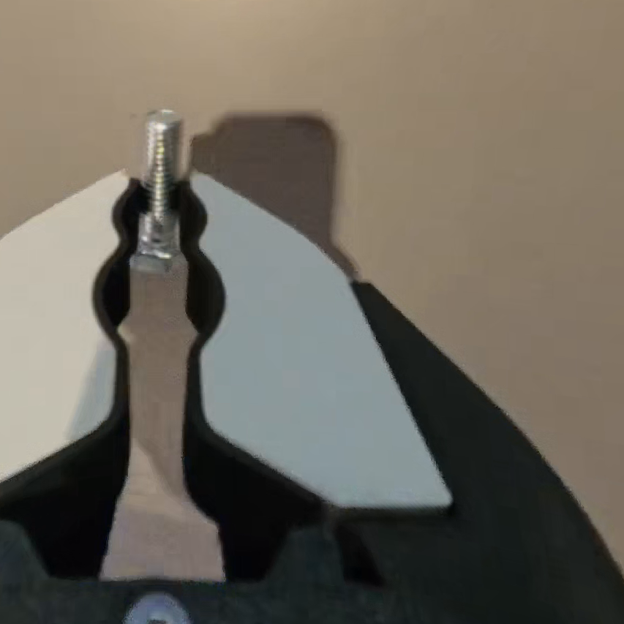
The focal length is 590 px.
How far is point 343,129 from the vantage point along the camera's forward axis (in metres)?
0.216

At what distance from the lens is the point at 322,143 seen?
0.217 meters

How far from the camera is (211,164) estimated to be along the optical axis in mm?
217

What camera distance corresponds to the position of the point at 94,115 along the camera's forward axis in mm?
202

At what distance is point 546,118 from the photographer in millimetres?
221

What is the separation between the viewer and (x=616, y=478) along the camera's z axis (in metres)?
0.304

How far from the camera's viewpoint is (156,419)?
27.5 cm

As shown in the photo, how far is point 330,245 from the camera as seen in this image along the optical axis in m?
0.238
